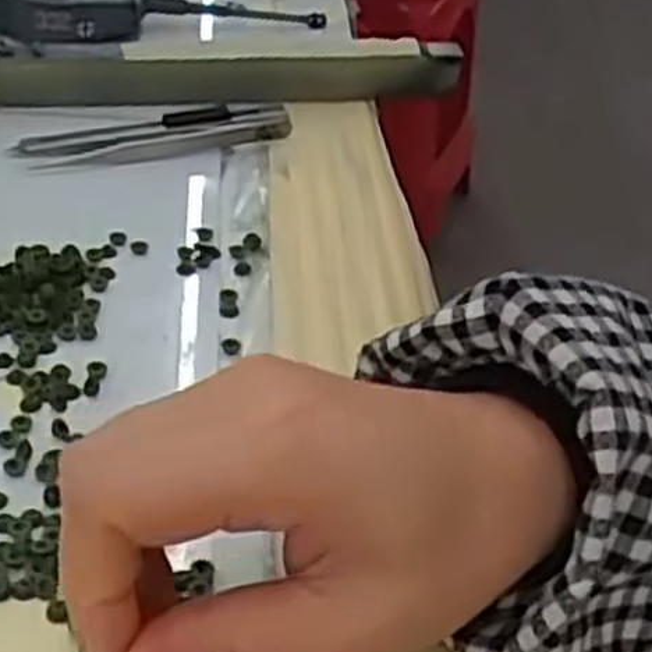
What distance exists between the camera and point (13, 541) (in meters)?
0.31

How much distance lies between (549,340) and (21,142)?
0.31 m

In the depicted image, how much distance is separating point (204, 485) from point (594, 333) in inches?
4.23

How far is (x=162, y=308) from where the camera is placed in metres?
0.41

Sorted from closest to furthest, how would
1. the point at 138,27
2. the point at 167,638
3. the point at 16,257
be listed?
the point at 167,638 → the point at 16,257 → the point at 138,27

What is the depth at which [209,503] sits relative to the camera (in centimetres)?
22.0

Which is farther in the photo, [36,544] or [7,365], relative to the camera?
[7,365]

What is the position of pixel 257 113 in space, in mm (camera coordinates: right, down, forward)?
(-33, -101, 522)

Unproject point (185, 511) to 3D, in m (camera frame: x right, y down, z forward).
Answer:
(-0.028, 0.038, 0.220)

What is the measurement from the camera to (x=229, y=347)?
1.296ft

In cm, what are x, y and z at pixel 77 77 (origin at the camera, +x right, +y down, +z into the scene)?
(-11.9, -11.9, 51.7)

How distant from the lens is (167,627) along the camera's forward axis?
23.1 cm

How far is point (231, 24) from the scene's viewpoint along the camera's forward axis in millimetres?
619

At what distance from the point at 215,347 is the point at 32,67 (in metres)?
0.20

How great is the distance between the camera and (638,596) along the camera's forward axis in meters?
0.29

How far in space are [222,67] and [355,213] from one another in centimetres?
12.0

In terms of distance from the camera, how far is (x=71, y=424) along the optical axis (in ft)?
1.17

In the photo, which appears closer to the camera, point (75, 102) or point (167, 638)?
point (167, 638)

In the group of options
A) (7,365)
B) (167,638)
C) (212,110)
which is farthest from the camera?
(212,110)

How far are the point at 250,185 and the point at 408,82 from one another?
0.12 meters

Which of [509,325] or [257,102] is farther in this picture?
[257,102]

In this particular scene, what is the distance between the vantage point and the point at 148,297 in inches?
16.56

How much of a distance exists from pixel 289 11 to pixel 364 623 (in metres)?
0.47
